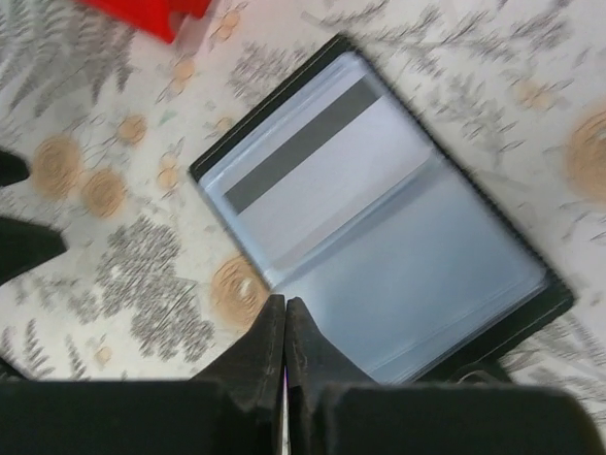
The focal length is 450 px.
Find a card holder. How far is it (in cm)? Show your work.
Location: (373, 234)
Edges: (259, 106), (485, 360)
Span in the image = √((485 − 259)² + (360 − 106)²) = 340 px
Actual span ≈ 15.5 cm
Distance from the camera = focal length × actual span ÷ span in the image = 450 × 15.5 ÷ 340 = 20.5 cm
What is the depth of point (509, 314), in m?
0.176
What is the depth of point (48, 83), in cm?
27.5
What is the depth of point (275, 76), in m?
0.228
